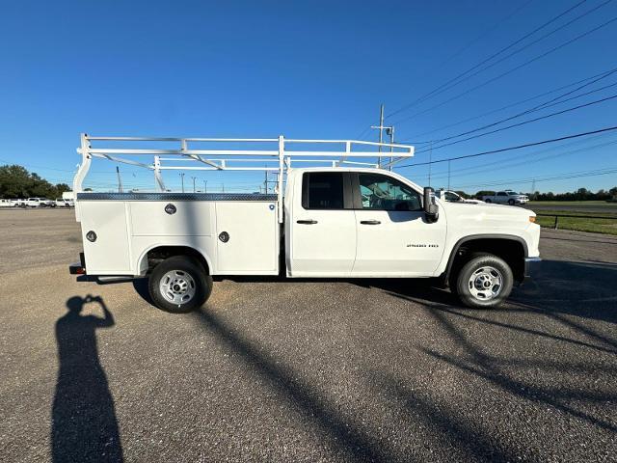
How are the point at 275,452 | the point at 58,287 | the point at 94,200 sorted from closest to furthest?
the point at 275,452 → the point at 94,200 → the point at 58,287

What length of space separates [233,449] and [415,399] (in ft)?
4.75

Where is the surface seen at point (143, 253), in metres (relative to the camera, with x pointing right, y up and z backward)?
(-2.25, -0.30, -4.10)

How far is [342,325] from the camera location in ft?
12.5

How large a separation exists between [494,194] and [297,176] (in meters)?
55.0

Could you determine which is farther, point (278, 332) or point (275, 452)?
point (278, 332)

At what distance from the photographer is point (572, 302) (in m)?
4.65

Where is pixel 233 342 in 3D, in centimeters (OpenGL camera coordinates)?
(-84, -125, -338)

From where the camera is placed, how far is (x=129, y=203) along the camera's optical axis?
13.0ft

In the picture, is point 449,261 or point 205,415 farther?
point 449,261

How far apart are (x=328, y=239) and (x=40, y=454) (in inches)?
129

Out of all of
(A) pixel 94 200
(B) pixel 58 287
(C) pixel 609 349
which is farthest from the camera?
(B) pixel 58 287

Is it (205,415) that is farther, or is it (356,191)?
(356,191)

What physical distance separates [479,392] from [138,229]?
4245mm

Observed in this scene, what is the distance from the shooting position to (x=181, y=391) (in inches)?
102

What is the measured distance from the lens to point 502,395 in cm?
252

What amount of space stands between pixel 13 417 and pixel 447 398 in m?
3.35

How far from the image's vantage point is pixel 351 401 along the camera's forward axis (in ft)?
8.01

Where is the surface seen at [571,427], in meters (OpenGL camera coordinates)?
(1.90, -1.42, -2.18)

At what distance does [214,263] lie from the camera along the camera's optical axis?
13.8 ft

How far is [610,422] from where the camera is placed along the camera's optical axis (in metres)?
2.21

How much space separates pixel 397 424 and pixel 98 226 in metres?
4.14

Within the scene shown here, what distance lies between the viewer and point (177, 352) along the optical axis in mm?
3188
